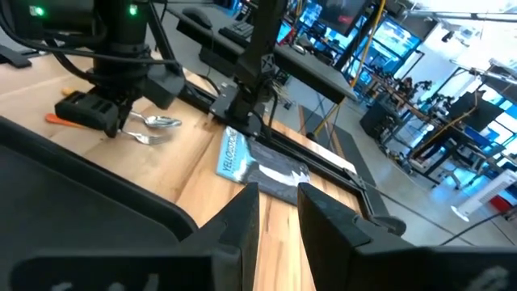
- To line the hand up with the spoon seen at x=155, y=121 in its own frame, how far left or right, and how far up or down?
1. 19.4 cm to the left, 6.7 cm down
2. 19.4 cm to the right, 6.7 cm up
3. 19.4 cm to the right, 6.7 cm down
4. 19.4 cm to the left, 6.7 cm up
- 1
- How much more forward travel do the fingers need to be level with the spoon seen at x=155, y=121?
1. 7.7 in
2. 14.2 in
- 2
